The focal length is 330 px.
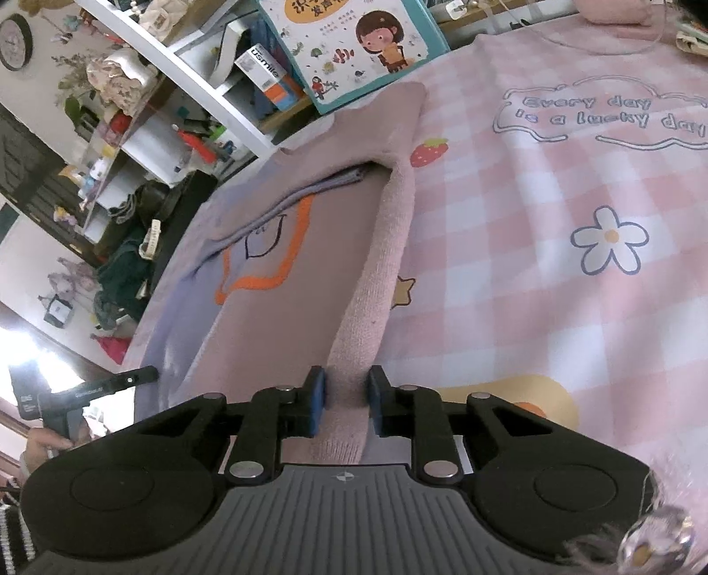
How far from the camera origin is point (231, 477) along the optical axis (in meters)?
0.053

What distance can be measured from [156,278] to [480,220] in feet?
2.193

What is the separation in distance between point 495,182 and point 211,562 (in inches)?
8.94

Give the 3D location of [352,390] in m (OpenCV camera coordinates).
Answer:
(0.004, 0.039, 0.131)

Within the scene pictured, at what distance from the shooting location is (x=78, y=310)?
2.019 m

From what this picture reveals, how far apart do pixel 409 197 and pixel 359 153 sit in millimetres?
92

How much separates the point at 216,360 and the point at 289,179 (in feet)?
0.686

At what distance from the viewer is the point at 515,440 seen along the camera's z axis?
0.060m

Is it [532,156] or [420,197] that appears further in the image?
[420,197]

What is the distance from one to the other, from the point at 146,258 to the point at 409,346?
0.745 metres

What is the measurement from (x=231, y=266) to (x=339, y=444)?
0.288 m

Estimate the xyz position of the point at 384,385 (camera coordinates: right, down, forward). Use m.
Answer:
(0.014, 0.030, 0.108)

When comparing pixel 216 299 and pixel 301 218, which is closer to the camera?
pixel 301 218

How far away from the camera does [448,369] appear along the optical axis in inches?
5.93

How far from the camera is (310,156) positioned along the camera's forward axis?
356 mm

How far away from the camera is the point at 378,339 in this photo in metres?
0.147

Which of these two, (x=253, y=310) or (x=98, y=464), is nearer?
(x=98, y=464)

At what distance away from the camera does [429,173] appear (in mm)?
241

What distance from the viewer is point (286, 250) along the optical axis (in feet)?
0.971

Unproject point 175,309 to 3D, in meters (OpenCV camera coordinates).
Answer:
(-0.236, 0.020, 0.422)

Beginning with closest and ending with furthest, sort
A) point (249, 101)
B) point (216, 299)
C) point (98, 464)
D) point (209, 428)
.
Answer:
1. point (98, 464)
2. point (209, 428)
3. point (216, 299)
4. point (249, 101)

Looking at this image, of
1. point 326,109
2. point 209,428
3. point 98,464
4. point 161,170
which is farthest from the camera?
point 161,170

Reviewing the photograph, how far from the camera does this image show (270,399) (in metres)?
0.087
